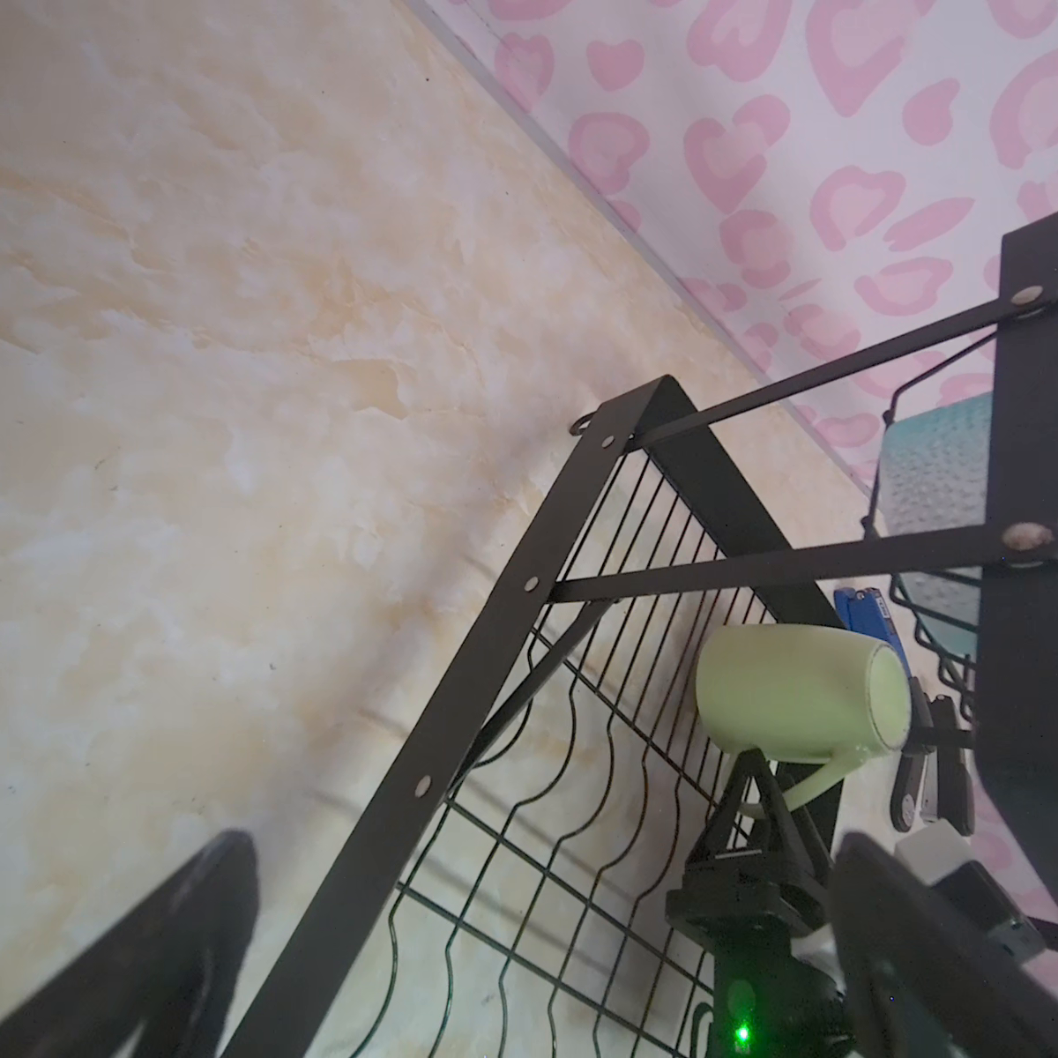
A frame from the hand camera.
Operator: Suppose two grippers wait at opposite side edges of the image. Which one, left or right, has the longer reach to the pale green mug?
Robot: left
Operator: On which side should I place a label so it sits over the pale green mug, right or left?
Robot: right
